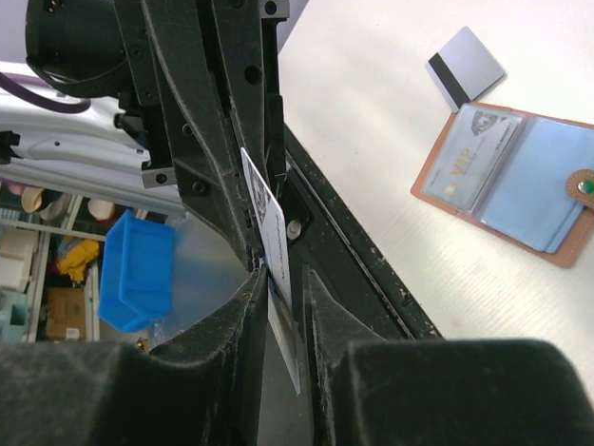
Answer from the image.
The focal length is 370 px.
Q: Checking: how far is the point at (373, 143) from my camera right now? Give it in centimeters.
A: 44.9cm
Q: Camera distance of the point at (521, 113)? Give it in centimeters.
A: 31.5cm
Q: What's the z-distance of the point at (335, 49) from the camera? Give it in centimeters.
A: 54.9cm
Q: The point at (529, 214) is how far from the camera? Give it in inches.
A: 11.4in
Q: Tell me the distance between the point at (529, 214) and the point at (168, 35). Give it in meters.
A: 0.281m
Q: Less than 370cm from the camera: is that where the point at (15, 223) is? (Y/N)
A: Y
